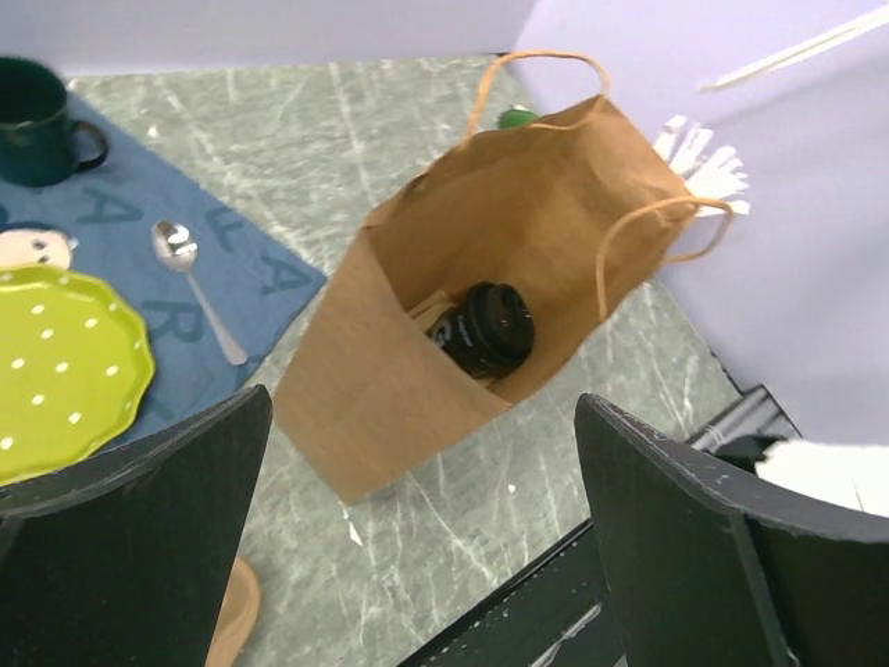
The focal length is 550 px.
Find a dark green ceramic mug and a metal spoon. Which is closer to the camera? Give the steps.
Dark green ceramic mug: at (38, 131), depth ~ 48.4 cm
Metal spoon: at (174, 243), depth ~ 55.0 cm
Compare the depths: 48.4 < 55.0
Answer: dark green ceramic mug
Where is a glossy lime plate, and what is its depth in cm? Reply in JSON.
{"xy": [75, 353], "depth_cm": 47.1}
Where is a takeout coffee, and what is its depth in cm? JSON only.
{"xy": [486, 332], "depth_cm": 51.2}
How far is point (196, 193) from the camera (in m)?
0.598
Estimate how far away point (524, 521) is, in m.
0.579
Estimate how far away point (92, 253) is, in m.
0.521
